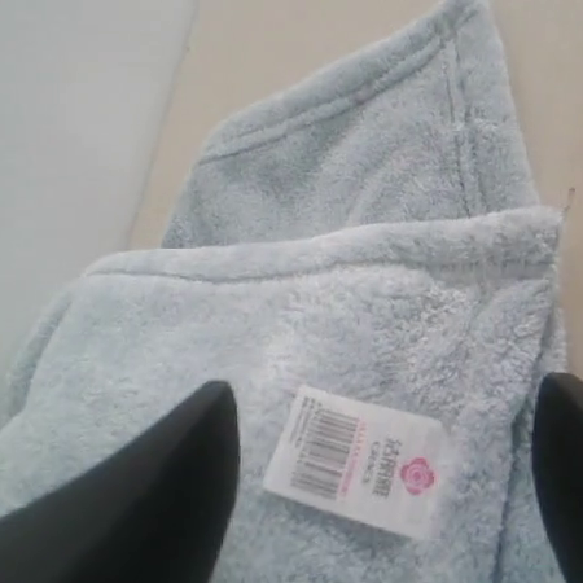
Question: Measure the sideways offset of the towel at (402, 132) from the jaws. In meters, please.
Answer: 0.004 m to the right

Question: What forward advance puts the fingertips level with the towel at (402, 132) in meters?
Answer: Approximately 0.141 m

